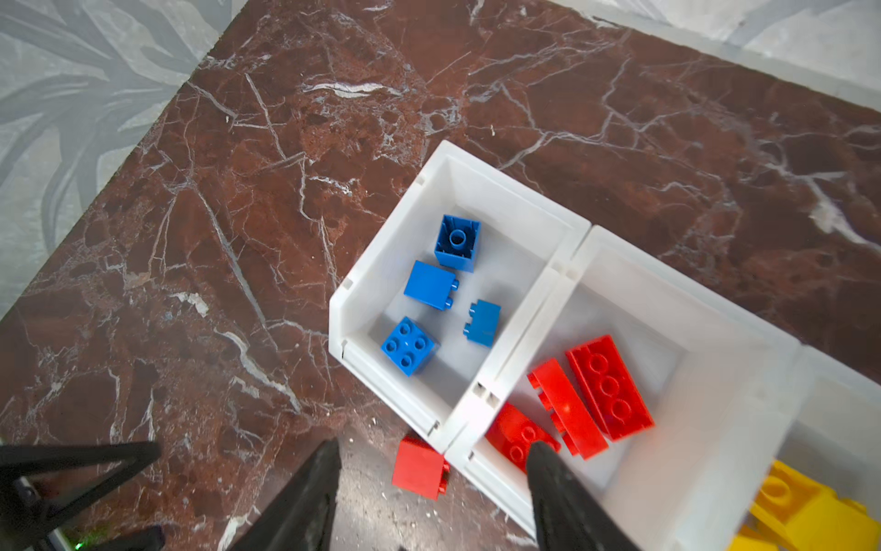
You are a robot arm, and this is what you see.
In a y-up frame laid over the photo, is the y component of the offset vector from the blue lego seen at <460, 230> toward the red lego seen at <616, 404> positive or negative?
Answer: Negative.
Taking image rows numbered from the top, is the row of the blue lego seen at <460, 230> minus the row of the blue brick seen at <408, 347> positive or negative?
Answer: Negative.
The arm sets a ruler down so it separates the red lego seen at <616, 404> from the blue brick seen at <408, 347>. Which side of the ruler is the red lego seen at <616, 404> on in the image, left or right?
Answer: Right.
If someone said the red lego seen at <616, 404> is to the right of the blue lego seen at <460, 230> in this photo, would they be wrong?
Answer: No.
